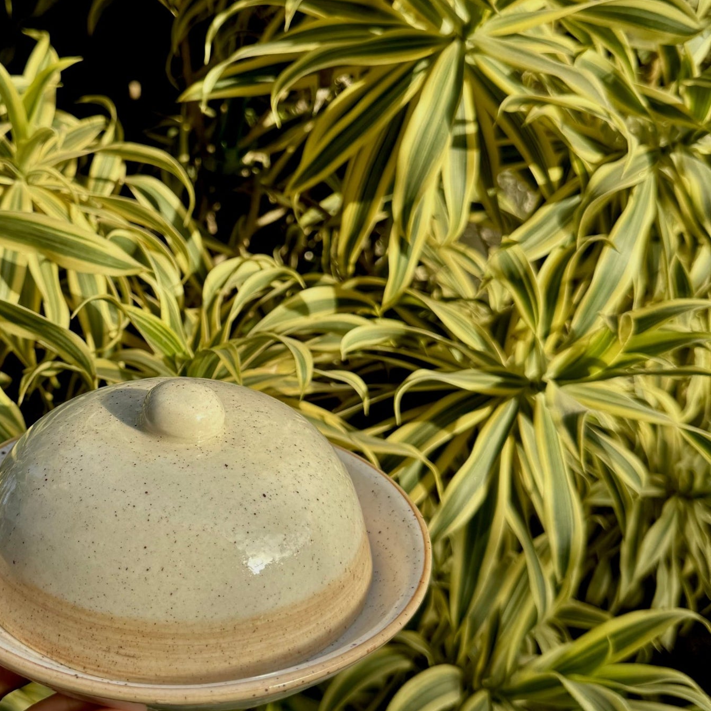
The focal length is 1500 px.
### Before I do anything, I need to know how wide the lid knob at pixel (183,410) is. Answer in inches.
approx. 1.0 inches

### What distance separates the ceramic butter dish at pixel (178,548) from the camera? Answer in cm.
approx. 46.2 centimeters

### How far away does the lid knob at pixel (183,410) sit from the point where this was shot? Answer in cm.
approx. 47.6 centimeters

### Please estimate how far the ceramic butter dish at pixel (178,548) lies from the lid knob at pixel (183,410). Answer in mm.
approx. 44 millimeters

